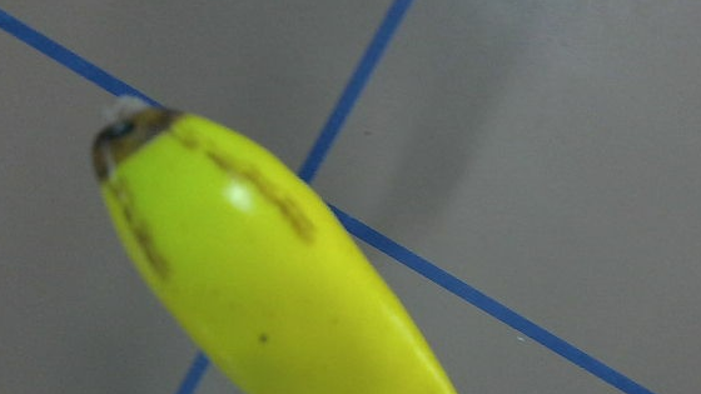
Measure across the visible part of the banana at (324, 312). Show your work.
Physical size ~ 3.7 cm
Opposite edges: (237, 384), (375, 271)
Apparent size = sqrt((375 - 237)**2 + (384 - 271)**2) = 178 px
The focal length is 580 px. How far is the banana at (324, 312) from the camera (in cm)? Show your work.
Depth = focal length * physical size / apparent size = 580 * 3.7 / 178 = 12.1 cm
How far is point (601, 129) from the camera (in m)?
0.374
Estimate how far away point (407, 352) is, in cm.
12.1
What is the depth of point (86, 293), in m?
0.383
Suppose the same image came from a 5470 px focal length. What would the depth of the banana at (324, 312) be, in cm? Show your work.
Depth = focal length * physical size / apparent size = 5470 * 3.7 / 178 = 113.7 cm
